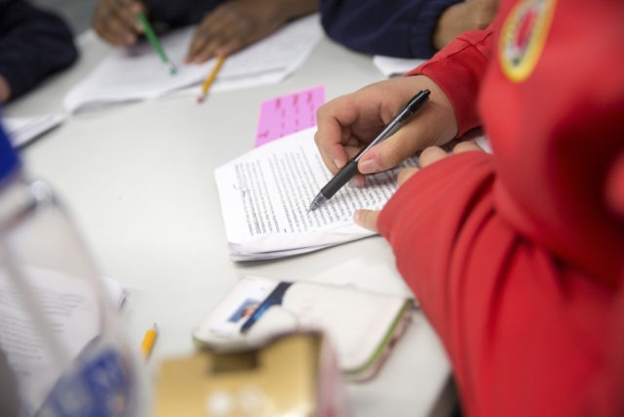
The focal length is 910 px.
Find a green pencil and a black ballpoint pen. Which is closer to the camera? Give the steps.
Green pencil: at (155, 42), depth: about 122.1 cm
Black ballpoint pen: at (381, 137), depth: about 82.1 cm
Comparison: 82.1 < 122.1
Closer: black ballpoint pen
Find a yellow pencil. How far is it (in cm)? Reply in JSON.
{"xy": [211, 78], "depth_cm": 112.6}
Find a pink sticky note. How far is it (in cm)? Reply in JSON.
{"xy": [289, 114], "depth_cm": 98.6}
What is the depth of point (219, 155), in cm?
94.2
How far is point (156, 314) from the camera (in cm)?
74.5
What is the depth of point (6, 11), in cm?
140.0
